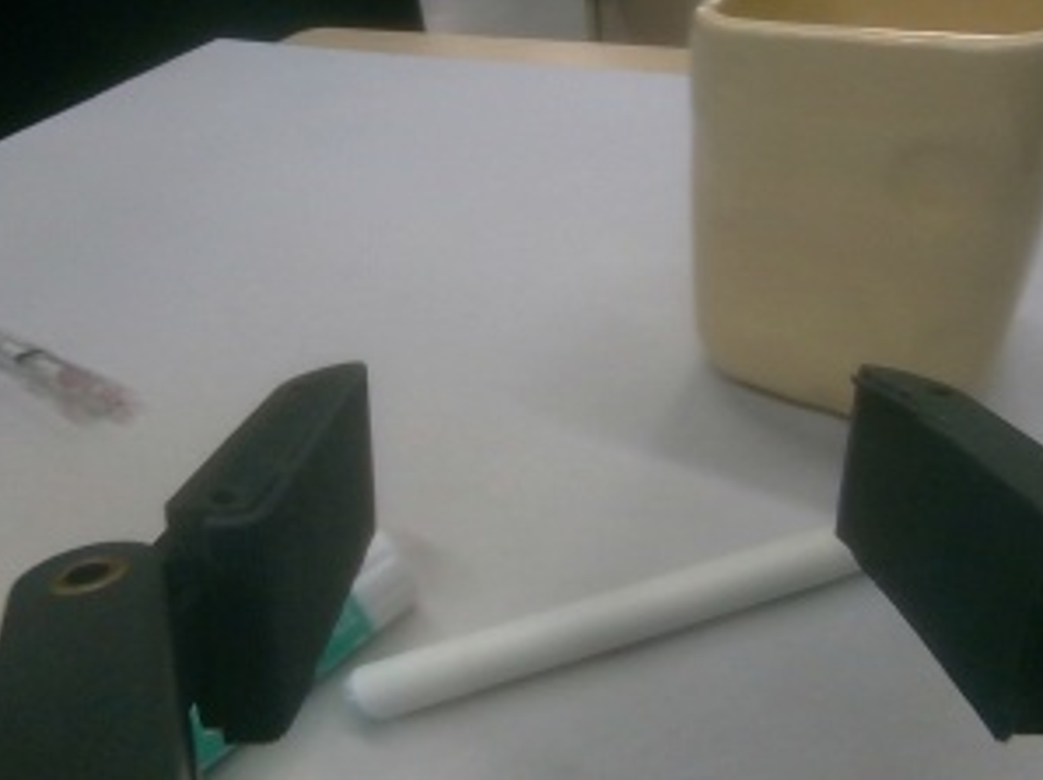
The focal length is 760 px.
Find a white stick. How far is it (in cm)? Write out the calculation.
Pixel: (610, 620)
Opposite edges: (591, 595), (608, 652)
Size in the image = √((608 - 591)² + (652 - 595)²) = 59 px
Physical size ≈ 1.3 cm
Depth = focal length · physical size / size in the image = 760 · 1.3 / 59 = 16.7 cm
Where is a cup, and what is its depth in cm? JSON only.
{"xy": [890, 159], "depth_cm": 16.7}
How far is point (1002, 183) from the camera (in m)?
0.161
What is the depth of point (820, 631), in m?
0.175
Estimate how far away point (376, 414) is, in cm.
25.3
